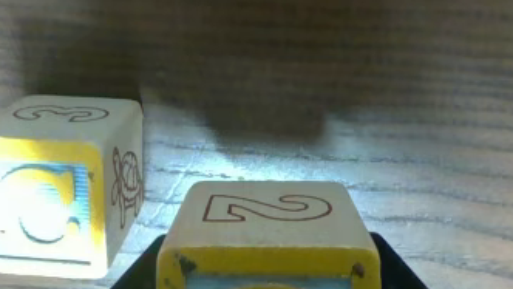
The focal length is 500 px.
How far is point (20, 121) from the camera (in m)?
0.104
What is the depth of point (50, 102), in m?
0.117
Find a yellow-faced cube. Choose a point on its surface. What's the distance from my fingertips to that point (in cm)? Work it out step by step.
Where the fingertips would meet: at (253, 265), depth: about 9.5 cm
Yellow-faced cube: at (266, 274), depth: about 7.0 cm
Forward = object depth - fingertip depth = 7.0 - 9.5 = -2.5 cm
Right of the fingertips: about 0.2 cm
Down from the fingertips: about -0.8 cm
Straight-line distance = sqrt(forward^2 + right^2 + down^2) = sqrt((-2.5)^2 + 0.2^2 + (-0.8)^2) = 2.6 cm
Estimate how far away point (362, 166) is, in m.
0.127
